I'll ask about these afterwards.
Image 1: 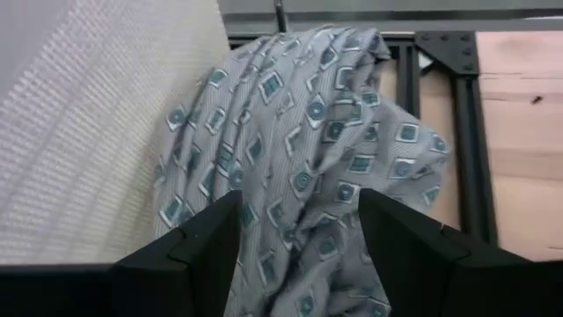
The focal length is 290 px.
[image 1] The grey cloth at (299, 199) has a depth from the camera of 17.9 cm.
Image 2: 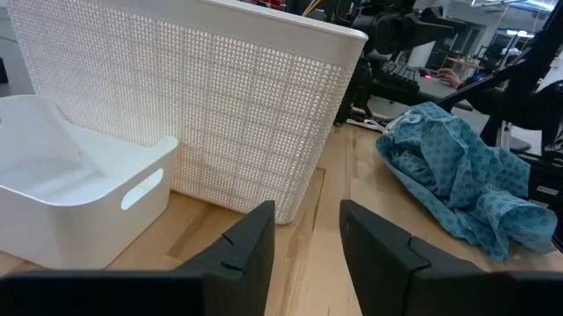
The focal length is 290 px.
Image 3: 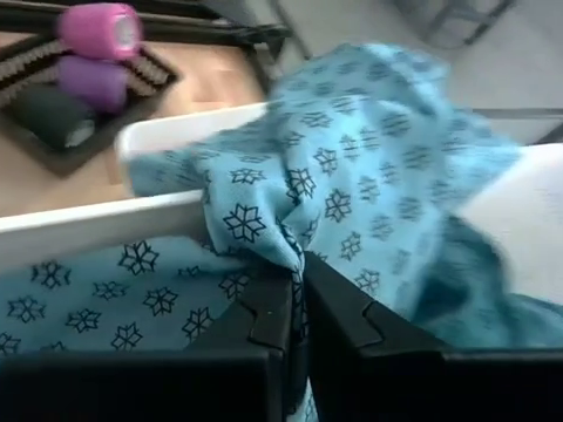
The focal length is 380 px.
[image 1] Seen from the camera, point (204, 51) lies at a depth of 29.2 cm.
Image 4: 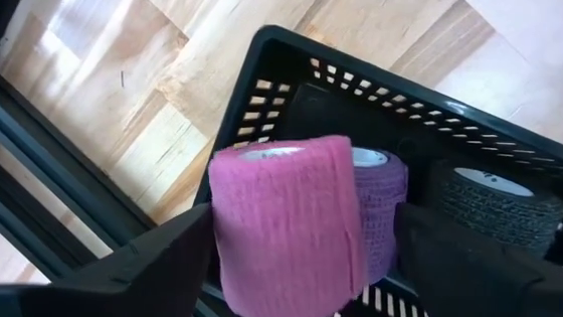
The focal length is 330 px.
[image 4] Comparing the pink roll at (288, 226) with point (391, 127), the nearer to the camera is the pink roll at (288, 226).
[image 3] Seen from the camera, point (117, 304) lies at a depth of 10.1 cm.
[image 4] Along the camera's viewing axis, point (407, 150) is 16.4 cm out.
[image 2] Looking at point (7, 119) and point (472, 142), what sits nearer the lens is point (7, 119).
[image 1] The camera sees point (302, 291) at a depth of 19.1 cm.
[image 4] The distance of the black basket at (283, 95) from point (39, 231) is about 18.8 cm.
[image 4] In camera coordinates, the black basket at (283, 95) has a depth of 15.9 cm.
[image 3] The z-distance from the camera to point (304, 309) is 8.9 cm.
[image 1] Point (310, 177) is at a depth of 17.6 cm.
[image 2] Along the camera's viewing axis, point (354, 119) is 73.6 cm out.
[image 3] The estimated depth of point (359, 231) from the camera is 12.6 cm.
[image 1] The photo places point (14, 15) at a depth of 11.8 cm.
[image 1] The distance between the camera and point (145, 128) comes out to 21.0 cm.
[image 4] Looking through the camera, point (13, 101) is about 19.9 cm away.
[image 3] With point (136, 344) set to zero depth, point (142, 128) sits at 16.3 cm.
